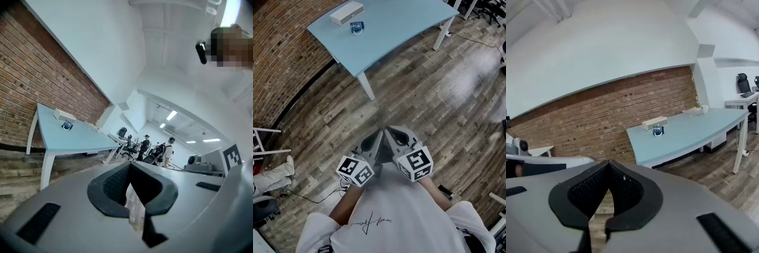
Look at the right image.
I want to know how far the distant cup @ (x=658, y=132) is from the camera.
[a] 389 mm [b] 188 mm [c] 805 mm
c
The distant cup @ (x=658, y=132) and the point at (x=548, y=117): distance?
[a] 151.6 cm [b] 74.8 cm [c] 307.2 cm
a
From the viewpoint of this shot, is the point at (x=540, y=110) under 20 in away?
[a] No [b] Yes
a
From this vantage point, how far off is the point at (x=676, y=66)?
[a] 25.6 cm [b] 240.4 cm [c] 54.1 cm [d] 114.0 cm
d
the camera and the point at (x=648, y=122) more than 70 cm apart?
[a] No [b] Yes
b
